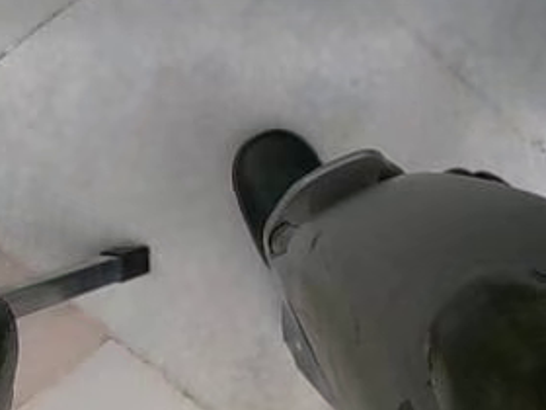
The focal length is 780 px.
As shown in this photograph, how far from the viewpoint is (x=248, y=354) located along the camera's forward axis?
0.60 meters

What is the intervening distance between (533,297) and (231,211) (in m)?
0.49

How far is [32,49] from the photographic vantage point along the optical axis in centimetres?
53.8

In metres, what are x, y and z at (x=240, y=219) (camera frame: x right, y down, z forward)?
(-0.025, 0.011, 0.579)

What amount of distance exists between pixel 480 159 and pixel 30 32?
0.33 metres

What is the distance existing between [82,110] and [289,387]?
0.864ft

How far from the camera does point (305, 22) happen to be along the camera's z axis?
1.841 ft

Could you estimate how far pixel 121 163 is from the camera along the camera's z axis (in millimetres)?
561

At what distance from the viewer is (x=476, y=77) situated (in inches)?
22.99

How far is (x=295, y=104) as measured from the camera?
0.57 meters

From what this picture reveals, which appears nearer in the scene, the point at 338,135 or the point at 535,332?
the point at 535,332

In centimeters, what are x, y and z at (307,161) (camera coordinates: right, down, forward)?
(2.2, -2.9, 55.5)

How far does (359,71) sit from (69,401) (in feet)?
1.08

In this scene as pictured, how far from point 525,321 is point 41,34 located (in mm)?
504

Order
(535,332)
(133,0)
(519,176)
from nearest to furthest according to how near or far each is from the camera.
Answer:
(535,332) → (133,0) → (519,176)

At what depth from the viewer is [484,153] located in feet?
1.95

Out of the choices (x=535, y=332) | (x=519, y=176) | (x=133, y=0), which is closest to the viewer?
(x=535, y=332)

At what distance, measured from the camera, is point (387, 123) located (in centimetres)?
58.2

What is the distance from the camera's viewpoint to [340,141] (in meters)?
0.58

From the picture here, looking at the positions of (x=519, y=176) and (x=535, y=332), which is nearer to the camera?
(x=535, y=332)

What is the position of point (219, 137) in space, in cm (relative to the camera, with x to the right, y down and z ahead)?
(-4.0, -4.8, 56.7)

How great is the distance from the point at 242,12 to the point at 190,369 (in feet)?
0.87
